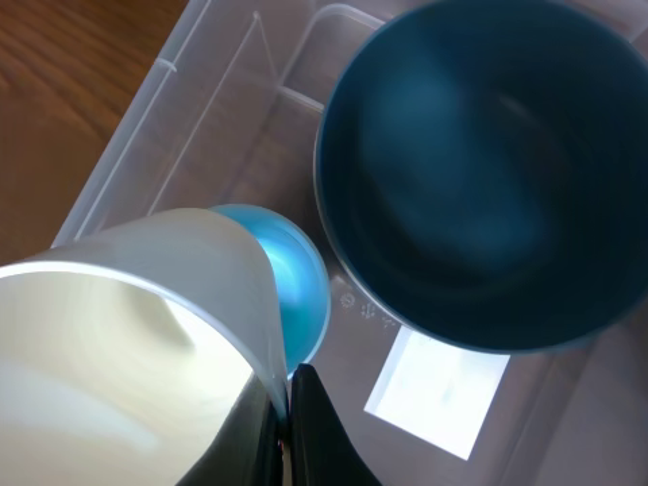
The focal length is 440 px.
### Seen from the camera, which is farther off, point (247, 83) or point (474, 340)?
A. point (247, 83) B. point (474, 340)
A. point (247, 83)

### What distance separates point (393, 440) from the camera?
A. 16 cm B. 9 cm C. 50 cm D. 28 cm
D. 28 cm

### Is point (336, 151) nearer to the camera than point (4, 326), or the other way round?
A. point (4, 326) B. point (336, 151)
A. point (4, 326)

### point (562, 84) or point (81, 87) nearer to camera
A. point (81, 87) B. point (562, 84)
B. point (562, 84)

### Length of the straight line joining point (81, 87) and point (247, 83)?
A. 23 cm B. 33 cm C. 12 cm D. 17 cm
C. 12 cm

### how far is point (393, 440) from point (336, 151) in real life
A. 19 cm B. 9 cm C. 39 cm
A. 19 cm

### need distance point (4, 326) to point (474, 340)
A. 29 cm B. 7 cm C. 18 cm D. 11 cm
C. 18 cm

